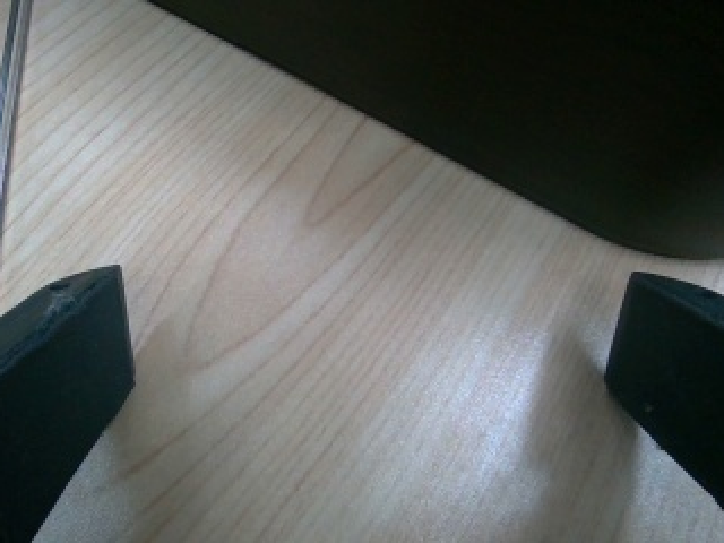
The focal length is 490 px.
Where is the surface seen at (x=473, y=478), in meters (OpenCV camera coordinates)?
(0.020, 0.037, 0.090)

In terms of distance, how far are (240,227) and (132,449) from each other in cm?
5.0

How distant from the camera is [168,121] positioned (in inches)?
4.65

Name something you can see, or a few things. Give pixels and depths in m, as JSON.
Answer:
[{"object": "box wall", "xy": [580, 102], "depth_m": 0.088}]

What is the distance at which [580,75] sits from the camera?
0.084 meters

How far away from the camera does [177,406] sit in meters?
0.090

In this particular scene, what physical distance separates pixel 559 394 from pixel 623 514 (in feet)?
0.072

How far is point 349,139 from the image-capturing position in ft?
0.393

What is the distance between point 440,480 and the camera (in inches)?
3.50

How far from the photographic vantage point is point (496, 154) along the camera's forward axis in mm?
108

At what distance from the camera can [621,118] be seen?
86 millimetres

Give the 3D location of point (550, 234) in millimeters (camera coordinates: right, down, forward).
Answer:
(42, -8, 113)

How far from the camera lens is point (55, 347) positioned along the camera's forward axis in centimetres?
6.1

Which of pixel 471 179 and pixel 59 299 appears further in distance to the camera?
pixel 471 179

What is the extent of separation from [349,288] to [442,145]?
0.134 ft

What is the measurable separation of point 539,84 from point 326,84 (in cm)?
5.3

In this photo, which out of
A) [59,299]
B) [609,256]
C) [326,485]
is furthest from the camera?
[609,256]

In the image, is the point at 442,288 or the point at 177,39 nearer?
the point at 442,288
